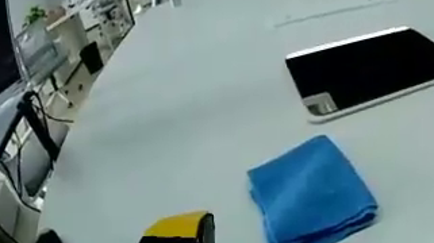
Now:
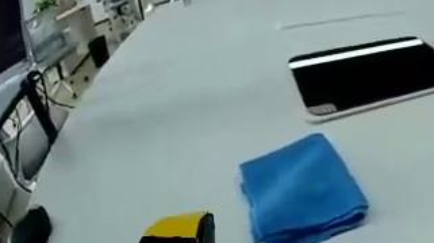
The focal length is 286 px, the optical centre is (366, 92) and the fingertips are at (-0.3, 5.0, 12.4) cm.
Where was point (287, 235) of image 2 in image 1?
[301, 240]
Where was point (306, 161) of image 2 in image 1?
[312, 164]
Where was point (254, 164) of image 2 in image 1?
[262, 170]
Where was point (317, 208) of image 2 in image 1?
[327, 211]
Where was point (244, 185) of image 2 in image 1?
[253, 192]
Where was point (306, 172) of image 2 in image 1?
[314, 175]
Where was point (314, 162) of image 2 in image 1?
[321, 165]
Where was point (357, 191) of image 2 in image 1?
[366, 191]
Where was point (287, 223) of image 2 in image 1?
[300, 229]
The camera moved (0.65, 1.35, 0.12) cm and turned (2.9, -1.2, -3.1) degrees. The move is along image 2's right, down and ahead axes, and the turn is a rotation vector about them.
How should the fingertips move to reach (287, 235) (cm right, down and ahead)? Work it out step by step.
Match in image 1: (301, 240)
Lens distortion: significant, but it mostly cancels in the depth
Corrected for the turn = (301, 240) rotated by (-2.9, 1.2, 3.1) degrees = (297, 254)
Parallax in y = 254 - 235 = 19 px
Pixels from centre = 254 - 92 = 162 px
Depth = (focal length · move down - pixels from centre · move ahead) / parallax = (286 · 1.35 - 162 · 0.12) / 19 = (386.1 - 19.44) / 19 = 366.66 / 19 = 19.3 cm
Right of the camera ≈ -6.0 cm
Down from the camera ≈ 11.0 cm
From the fingertips = (right, down, depth) - fingertips = (-6.0, 11.0, 19.3) - (-0.3, 5.0, 12.4) = (-5.7, 6.0, 6.9) cm
Between the fingers? no
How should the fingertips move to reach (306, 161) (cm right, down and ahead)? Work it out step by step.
Match in image 1: (312, 164)
Lens distortion: small
Corrected for the turn = (312, 164) rotated by (-2.9, 1.2, 3.1) degrees = (313, 176)
Parallax in y = 176 - 161 = 15 px
Pixels from centre = 176 - 92 = 84 px
Depth = (focal length · move down - pixels from centre · move ahead) / parallax = (286 · 1.35 - 84 · 0.12) / 15 = (386.1 - 10.08) / 15 = 376.02 / 15 = 25.1 cm
Right of the camera ≈ -5.5 cm
Down from the camera ≈ 6.3 cm
From the fingertips = (right, down, depth) - fingertips = (-5.5, 6.3, 25.1) - (-0.3, 5.0, 12.4) = (-5.2, 1.3, 12.7) cm
Between the fingers? no
